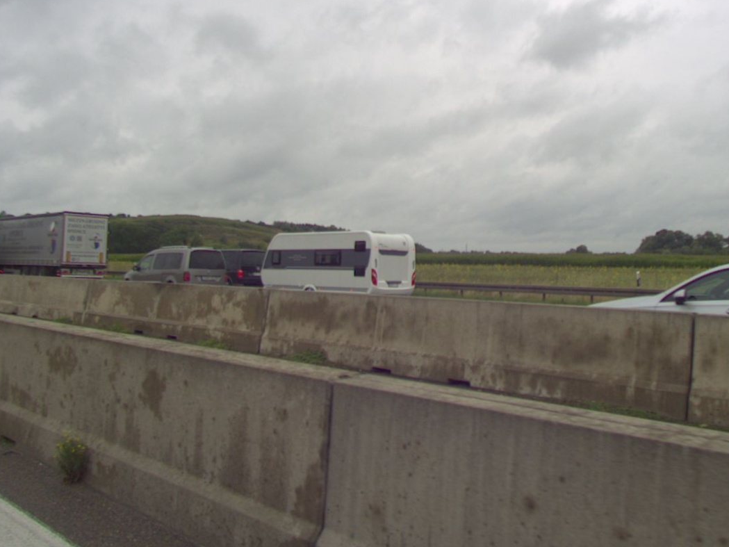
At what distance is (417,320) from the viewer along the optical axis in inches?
312

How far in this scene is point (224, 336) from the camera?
10577 mm

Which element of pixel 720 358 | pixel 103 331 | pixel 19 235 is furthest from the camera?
pixel 19 235

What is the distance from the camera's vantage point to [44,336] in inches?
512

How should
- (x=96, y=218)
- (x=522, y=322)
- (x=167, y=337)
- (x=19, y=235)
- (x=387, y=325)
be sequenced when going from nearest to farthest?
(x=522, y=322) → (x=387, y=325) → (x=167, y=337) → (x=96, y=218) → (x=19, y=235)

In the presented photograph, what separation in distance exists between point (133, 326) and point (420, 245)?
516 inches

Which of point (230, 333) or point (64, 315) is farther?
point (64, 315)

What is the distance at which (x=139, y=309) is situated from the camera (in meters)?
12.7

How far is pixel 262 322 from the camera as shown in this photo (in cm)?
1003

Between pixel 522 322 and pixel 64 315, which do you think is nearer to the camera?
pixel 522 322

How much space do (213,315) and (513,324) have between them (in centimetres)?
546

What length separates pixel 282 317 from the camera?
382 inches

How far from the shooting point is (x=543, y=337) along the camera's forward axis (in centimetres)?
676

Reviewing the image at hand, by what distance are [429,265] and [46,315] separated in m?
12.7

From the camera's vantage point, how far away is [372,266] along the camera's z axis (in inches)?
906

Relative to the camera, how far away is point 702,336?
226 inches

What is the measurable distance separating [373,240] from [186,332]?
12261 millimetres

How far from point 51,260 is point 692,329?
1585 inches

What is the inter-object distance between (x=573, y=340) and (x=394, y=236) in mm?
16904

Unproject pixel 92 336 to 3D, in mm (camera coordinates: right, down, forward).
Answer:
(-4826, 1077, 12863)

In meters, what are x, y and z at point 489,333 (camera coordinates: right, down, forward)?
(1.31, 0.61, 7.18)

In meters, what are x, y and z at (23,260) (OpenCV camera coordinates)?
(-20.64, -0.82, 43.93)
